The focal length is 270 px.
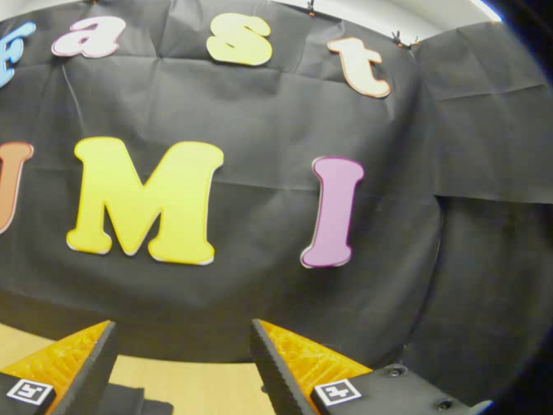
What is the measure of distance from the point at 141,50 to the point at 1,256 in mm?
757

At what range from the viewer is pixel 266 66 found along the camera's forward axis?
2.165 ft

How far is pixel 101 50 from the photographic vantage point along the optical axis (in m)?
0.49

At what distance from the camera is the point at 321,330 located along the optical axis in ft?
2.24

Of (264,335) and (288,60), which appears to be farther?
(288,60)

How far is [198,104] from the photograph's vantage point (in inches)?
22.70

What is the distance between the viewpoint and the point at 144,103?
0.53 meters

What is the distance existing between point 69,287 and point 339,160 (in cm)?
76.6

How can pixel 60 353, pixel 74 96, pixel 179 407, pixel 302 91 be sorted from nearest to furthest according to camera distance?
pixel 60 353 → pixel 179 407 → pixel 74 96 → pixel 302 91

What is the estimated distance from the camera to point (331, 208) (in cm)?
65.8

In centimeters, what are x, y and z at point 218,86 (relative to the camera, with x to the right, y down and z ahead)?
(-12.2, -35.1, 60.1)

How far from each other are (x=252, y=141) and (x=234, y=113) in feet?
0.30

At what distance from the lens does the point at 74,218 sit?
46.3 cm

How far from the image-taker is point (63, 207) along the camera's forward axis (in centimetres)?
45.4

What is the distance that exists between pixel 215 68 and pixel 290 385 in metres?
0.74

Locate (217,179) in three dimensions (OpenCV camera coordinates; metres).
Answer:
(-0.129, -0.071, 0.571)

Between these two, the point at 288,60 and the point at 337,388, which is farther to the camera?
the point at 288,60

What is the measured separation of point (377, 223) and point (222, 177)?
0.46 meters

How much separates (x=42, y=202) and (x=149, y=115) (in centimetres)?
35.7

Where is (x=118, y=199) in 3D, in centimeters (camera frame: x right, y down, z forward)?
(-33.7, -2.3, 49.6)

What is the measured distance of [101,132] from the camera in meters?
0.49

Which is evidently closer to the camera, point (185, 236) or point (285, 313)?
point (185, 236)

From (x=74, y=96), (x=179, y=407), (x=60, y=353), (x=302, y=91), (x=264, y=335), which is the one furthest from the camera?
(x=302, y=91)
